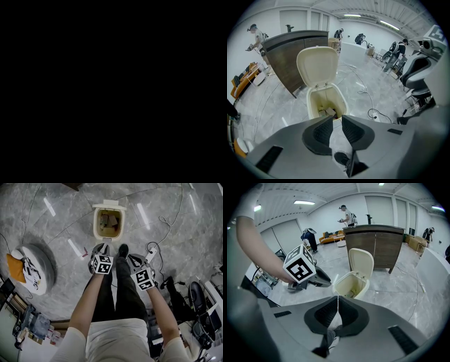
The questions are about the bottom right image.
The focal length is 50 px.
Question: How far does the point at [324, 291] lie from the point of view of this shot? In mm, please. No need to be exact.
Answer: 823

Question: Compute the depth of the open bin @ [342, 284] in camera coordinates. In mm, please. No need to be exact.
Answer: 475

Question: Which of the lid @ [361, 262] and the point at [371, 297] is at the front, depth-wise?
Answer: lid @ [361, 262]

Question: Which one is less deep in the scene, the point at [384, 267] or the point at [363, 258]?
Answer: point at [363, 258]

